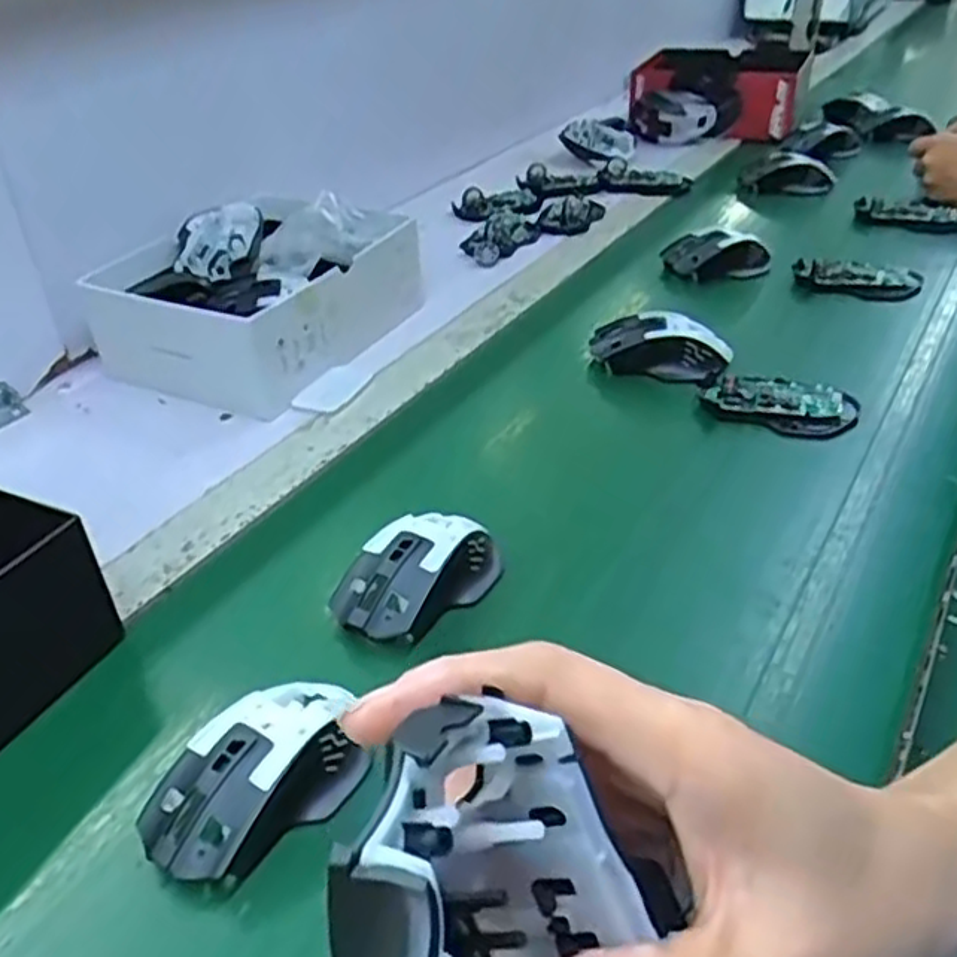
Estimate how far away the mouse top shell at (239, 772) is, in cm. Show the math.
Endpoints: (144, 851), (354, 698)
Actual size ≈ 11.9 cm
Apparent size = sqrt((354 - 144)^2 + (851 - 698)^2) = 260 px
Focal length ≈ 870 px
Depth = focal length * actual size / apparent size = 870 * 11.9 / 260 = 39.8 cm
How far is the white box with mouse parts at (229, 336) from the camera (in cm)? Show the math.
Endpoints: (98, 356), (418, 230)
Actual size ≈ 31.0 cm
Apparent size = sqrt((418 - 98)^2 + (356 - 230)^2) = 344 px
Depth = focal length * actual size / apparent size = 870 * 31.0 / 344 = 78.4 cm
